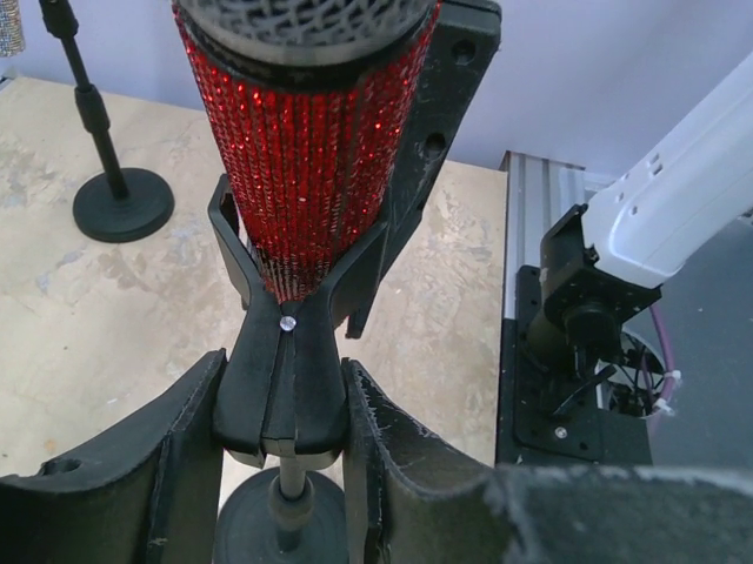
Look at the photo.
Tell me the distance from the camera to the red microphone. 2.9 inches
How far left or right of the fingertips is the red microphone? right 0.3 inches
